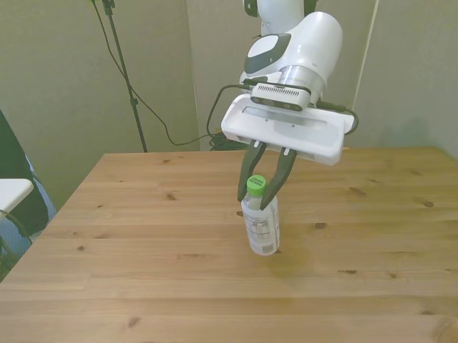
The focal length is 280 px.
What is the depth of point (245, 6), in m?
0.805
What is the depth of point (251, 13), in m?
0.824
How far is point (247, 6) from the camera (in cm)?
80.0
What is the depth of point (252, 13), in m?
0.821
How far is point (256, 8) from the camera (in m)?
0.799
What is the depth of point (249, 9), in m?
0.807
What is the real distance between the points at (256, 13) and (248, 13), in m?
0.024
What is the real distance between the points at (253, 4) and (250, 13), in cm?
3.8
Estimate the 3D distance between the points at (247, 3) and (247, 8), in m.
0.019
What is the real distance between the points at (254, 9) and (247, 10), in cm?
2.4
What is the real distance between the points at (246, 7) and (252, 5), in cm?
2.5
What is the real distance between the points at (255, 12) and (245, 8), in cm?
3.1
